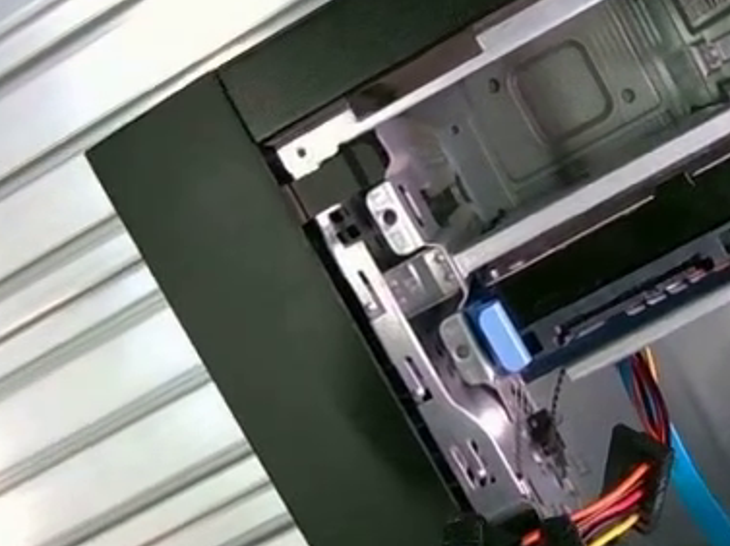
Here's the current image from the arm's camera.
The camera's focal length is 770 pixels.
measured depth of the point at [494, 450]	6.8 inches
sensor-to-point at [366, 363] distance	6.7 inches
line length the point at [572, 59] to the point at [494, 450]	7.8 inches
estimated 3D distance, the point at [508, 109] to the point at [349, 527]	7.9 inches
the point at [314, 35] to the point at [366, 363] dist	2.8 inches
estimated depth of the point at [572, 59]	12.3 inches
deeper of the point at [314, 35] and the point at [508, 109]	the point at [508, 109]
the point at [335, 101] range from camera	6.4 inches
